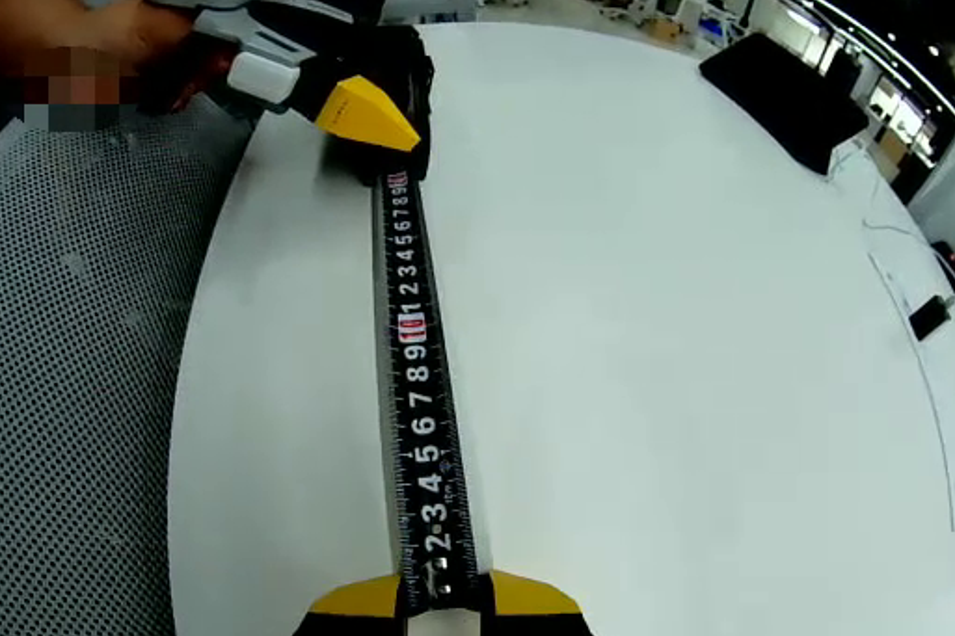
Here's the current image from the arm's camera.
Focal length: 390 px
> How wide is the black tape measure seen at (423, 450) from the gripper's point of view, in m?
0.024 meters.
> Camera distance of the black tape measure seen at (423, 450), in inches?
5.0 inches.
